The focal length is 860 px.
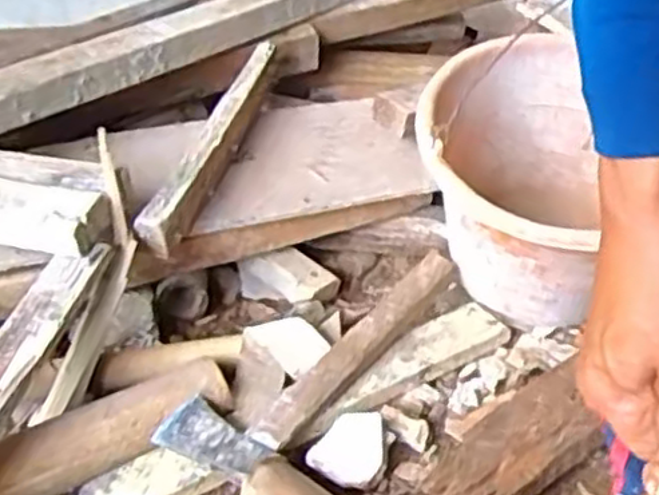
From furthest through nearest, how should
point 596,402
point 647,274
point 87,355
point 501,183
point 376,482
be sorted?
point 501,183
point 87,355
point 376,482
point 596,402
point 647,274

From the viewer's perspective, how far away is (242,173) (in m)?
0.94

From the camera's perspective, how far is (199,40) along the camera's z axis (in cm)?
99.9

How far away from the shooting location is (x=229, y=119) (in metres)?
0.94

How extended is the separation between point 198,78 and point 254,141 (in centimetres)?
13.0

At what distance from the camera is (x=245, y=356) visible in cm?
81.8

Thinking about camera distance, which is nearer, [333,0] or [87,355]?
[87,355]

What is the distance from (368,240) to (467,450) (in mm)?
357

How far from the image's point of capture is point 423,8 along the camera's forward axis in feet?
3.84

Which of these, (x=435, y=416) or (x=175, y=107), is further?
(x=175, y=107)

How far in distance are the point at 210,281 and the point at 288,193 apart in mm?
131

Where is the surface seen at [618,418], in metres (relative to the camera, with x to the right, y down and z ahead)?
(0.121, 0.071, 0.356)

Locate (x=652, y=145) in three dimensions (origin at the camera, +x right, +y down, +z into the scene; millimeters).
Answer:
(120, -38, 313)

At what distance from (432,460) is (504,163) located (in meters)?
0.35

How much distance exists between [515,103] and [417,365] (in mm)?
299

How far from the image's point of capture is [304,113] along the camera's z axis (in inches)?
40.55

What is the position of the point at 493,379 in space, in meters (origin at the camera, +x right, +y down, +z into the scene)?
(0.154, 0.123, 0.799)

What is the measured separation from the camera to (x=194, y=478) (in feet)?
2.39

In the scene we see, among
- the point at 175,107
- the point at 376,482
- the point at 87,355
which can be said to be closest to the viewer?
the point at 376,482

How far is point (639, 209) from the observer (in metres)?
0.31

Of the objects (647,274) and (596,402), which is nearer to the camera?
(647,274)

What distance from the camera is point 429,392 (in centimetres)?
79.6

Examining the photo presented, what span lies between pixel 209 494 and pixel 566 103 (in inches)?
21.00
